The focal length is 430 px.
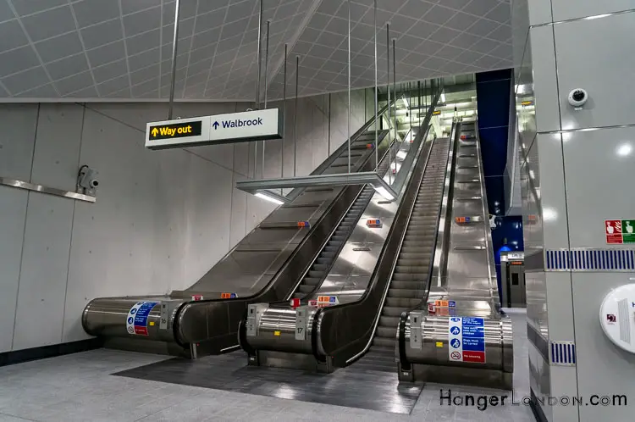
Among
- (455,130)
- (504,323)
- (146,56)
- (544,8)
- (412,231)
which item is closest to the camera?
(544,8)

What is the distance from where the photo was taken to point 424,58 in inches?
367

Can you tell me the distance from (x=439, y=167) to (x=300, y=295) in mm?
8487

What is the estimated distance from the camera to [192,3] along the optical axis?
6203mm

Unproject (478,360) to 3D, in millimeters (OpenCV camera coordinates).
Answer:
(1932, 1790, 5125)

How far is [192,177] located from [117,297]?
3.24 m

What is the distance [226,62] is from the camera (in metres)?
8.15

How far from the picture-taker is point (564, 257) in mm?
3562

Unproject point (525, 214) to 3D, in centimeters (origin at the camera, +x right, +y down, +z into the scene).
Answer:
(231, 4, 475)

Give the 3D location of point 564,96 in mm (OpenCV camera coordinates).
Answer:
(2143, -996, 3717)

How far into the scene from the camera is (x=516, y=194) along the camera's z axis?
13.5 metres

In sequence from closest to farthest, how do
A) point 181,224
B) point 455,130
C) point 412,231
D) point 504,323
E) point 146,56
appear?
point 504,323, point 146,56, point 181,224, point 412,231, point 455,130

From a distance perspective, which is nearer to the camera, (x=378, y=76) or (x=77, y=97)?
(x=77, y=97)

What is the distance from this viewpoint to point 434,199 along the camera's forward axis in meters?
12.8

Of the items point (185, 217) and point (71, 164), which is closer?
point (71, 164)

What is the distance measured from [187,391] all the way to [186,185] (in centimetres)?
562

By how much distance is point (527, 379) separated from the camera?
5.61 meters

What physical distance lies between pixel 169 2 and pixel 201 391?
16.6ft

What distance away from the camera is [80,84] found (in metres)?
6.36

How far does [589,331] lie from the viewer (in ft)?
11.3

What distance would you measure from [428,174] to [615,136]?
11404 mm

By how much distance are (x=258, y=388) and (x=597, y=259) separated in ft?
12.5
